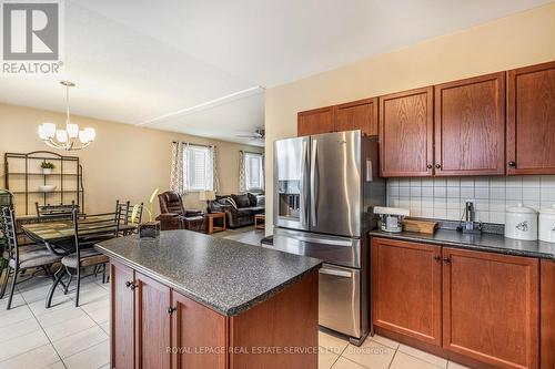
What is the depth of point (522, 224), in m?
1.807
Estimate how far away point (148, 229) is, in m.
1.904
